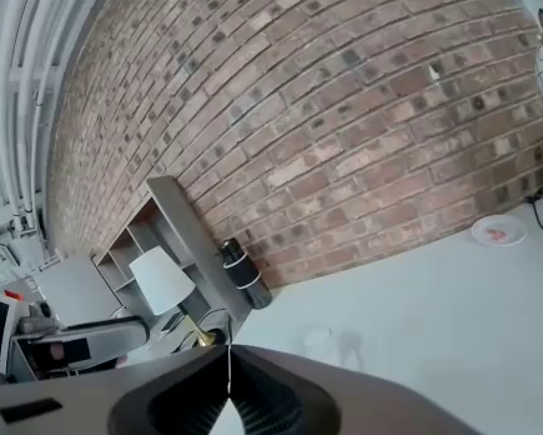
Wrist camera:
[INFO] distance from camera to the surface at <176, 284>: 18.4 inches
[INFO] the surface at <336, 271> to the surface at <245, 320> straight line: 14.0 inches
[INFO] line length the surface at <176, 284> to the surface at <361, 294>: 19.7 inches
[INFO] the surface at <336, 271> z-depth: 23.4 inches
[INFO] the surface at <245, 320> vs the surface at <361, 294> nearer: the surface at <361, 294>
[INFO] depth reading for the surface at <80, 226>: 44.1 inches
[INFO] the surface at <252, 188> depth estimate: 23.6 inches
